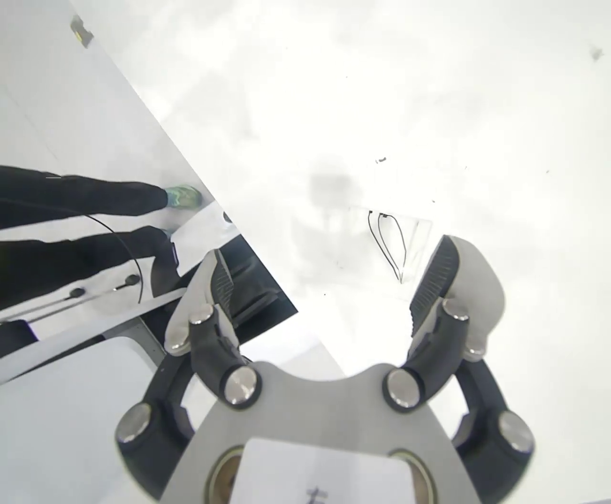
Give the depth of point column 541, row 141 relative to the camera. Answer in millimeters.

~218 mm

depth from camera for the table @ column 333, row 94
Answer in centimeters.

~24.9 cm

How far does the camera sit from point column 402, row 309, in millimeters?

~281 mm

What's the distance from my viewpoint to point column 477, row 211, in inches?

~9.5 in

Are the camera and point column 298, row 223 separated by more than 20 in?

no

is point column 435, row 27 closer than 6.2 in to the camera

no

